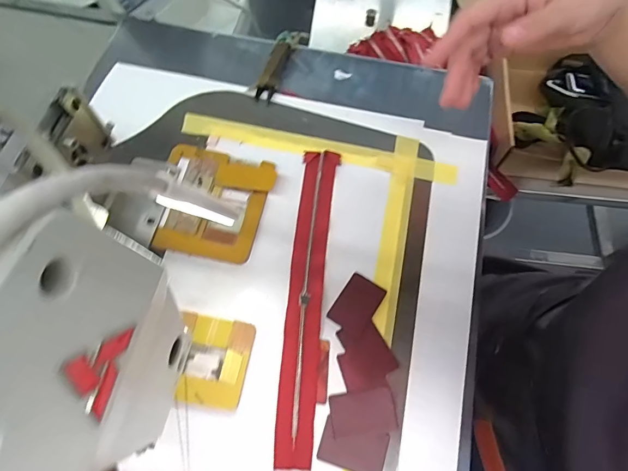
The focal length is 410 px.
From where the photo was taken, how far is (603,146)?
27.51 inches

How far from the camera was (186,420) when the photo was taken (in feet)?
1.069

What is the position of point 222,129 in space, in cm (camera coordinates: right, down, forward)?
(-10.0, -11.6, 44.6)

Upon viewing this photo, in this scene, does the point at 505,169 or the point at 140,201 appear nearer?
the point at 140,201

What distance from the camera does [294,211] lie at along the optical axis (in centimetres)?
40.7

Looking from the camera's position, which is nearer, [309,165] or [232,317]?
[232,317]

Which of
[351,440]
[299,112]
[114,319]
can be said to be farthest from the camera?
[299,112]

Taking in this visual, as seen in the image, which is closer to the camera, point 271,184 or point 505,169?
point 271,184

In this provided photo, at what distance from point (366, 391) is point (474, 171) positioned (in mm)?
248

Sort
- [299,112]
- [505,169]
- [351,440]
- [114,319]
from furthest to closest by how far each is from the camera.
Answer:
[505,169] → [299,112] → [351,440] → [114,319]

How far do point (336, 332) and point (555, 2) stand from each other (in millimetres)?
292

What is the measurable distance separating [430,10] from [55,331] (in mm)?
1065

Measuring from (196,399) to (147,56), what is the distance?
1.417 ft

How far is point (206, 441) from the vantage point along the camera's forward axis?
322 millimetres

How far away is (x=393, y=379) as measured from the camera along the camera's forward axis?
34.5 centimetres

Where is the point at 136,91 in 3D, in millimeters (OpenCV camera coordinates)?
(-212, -171, 487)

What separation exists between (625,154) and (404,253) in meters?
0.549

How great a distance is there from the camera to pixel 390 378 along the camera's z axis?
345 mm

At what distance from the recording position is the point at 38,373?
12.4 cm

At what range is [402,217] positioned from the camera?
400 mm

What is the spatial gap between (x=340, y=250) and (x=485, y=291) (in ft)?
0.799

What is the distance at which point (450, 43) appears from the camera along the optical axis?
0.294 metres

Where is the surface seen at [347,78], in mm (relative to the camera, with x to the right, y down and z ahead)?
(39, -185, 479)
